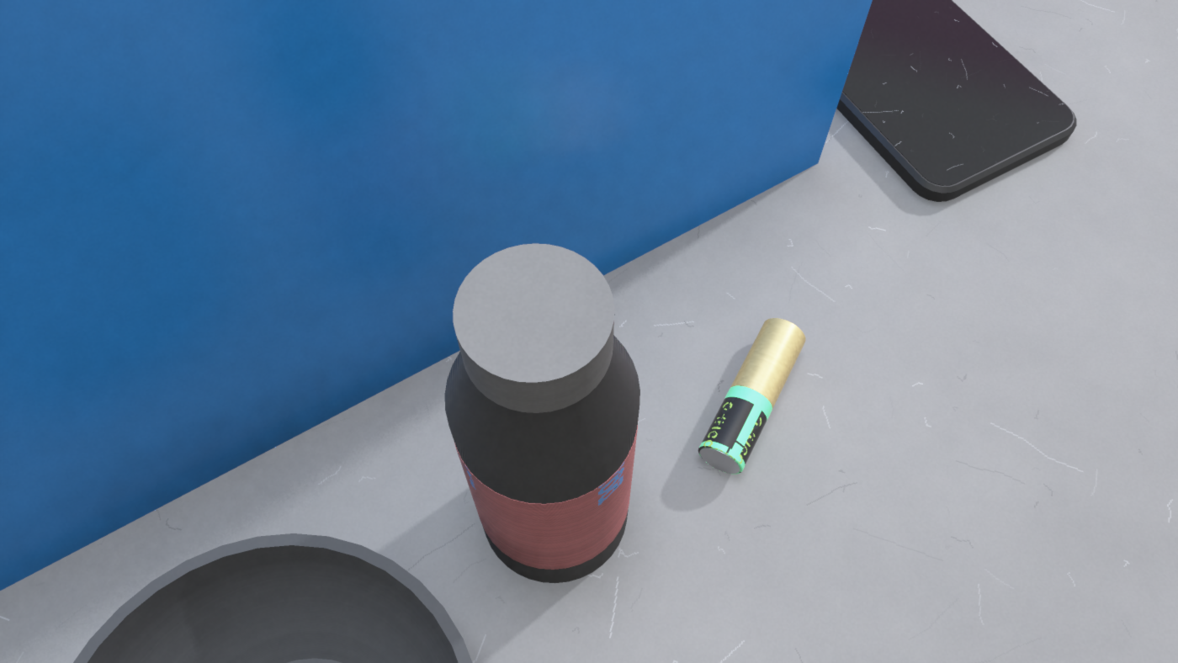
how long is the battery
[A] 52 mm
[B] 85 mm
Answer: [A]
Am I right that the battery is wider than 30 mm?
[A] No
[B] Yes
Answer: [A]
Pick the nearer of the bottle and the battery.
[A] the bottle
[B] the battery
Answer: [A]
